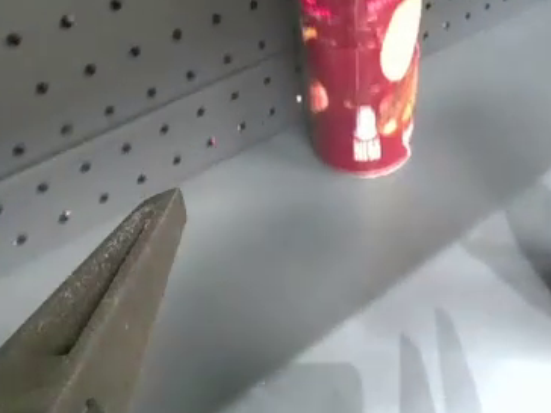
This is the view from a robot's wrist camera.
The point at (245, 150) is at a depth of thirty-four centimetres.
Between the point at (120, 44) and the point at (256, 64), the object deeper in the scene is the point at (256, 64).
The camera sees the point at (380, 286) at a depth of twenty-five centimetres.
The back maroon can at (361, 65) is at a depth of twenty-six centimetres.
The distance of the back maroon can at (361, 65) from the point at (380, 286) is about twelve centimetres.
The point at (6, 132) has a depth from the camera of twenty-six centimetres.
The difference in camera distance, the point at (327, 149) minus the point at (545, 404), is eleven centimetres.
